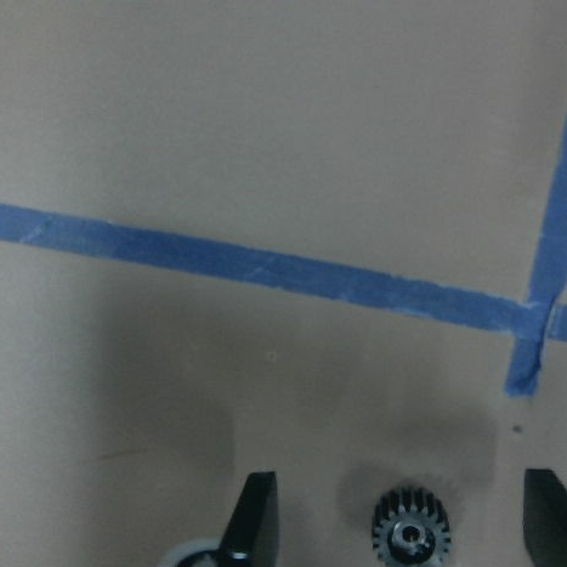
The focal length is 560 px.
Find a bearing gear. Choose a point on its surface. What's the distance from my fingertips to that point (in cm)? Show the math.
Where the fingertips would meet: at (398, 495), depth ~ 16.0 cm
Bearing gear: at (409, 533), depth ~ 16.1 cm
Ahead = object depth - fingertip depth = 16.1 - 16.0 = 0.1 cm
Right of the fingertips ~ 0.3 cm
Down from the fingertips ~ 1.1 cm
Distance = sqrt(ahead**2 + right**2 + down**2) = sqrt(0.1**2 + 0.3**2 + 1.1**2) = 1.1 cm
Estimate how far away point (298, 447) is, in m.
0.16
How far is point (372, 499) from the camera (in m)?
0.16
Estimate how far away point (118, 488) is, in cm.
16.7
